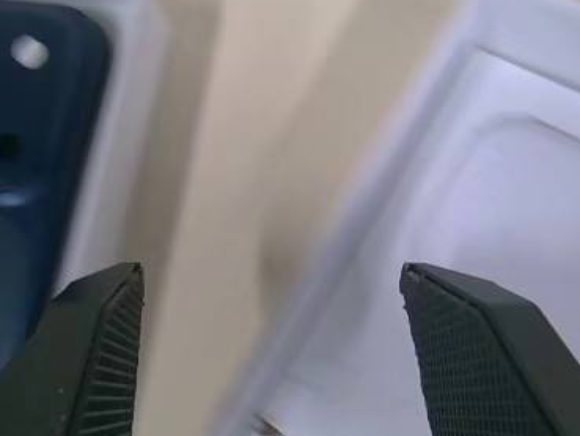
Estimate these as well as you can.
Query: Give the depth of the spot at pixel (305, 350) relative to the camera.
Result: 11.7 cm.
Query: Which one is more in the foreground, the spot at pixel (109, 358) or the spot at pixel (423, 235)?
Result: The spot at pixel (109, 358).
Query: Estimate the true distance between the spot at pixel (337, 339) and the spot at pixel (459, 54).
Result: 6.0 cm.
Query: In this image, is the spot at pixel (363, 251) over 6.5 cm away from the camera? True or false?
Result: True.
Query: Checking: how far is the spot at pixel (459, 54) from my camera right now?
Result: 12.6 cm.
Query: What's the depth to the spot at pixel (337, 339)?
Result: 11.6 cm.
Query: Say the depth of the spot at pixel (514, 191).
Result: 11.8 cm.
